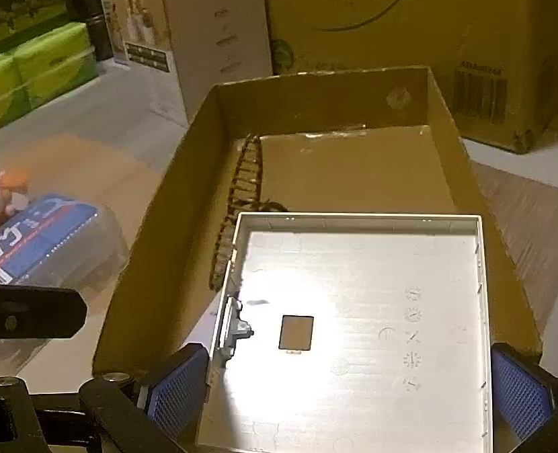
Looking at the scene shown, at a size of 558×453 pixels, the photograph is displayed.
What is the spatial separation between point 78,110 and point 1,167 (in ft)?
0.480

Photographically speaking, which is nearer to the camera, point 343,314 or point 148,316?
point 343,314

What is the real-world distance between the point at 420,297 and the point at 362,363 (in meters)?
0.026

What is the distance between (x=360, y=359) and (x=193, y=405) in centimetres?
4.7

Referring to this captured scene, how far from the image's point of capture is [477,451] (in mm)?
113

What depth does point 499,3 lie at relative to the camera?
36.0cm

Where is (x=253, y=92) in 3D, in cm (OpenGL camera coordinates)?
(-2.6, 13.0, -47.8)

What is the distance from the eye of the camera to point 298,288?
0.150m

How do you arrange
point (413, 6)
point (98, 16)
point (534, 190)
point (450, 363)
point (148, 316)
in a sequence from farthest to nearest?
point (98, 16) > point (413, 6) > point (534, 190) > point (148, 316) > point (450, 363)

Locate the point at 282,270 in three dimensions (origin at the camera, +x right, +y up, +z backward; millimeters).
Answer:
(1, -14, -155)

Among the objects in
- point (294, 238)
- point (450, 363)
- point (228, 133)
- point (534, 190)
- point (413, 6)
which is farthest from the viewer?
point (228, 133)

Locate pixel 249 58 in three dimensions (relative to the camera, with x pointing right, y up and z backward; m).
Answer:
(-0.038, 0.198, -0.571)

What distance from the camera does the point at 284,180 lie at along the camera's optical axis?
440 millimetres

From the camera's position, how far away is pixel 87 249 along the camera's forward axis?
191 mm

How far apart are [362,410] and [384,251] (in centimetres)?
5.0

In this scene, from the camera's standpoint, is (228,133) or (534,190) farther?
(228,133)

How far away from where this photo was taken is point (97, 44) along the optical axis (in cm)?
79.6

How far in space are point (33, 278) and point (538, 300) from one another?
0.289 meters

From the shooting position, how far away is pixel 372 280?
0.482ft

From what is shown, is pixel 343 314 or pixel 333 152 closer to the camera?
pixel 343 314

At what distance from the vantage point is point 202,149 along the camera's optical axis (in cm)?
42.8

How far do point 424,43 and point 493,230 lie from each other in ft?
0.806

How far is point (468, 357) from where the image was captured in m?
0.128
